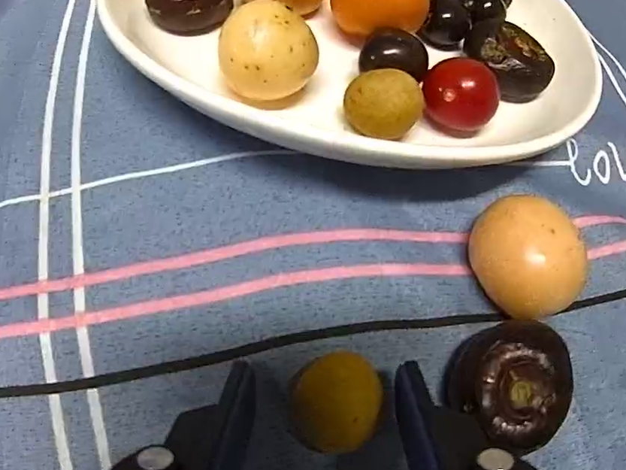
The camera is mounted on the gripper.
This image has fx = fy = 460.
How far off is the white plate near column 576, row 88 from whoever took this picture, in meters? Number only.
0.186

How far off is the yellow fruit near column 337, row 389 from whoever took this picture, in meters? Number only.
0.117

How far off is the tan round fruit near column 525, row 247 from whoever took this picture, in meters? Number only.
0.140

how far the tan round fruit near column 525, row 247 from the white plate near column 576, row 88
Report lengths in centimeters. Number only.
10.5

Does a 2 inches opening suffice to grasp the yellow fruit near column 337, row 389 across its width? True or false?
True.

